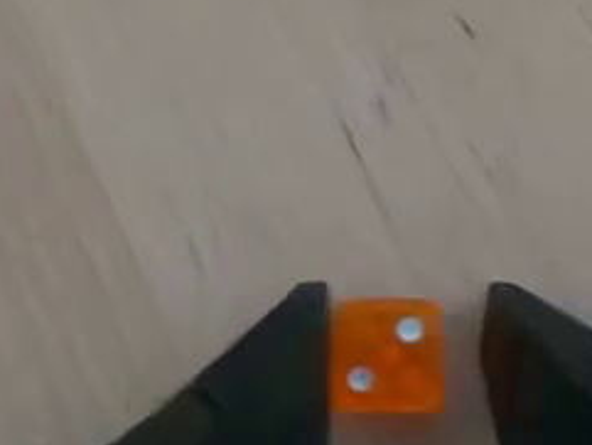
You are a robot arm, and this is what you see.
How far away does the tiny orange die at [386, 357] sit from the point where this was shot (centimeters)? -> approx. 9.5 cm
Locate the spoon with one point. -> no spoon in this image
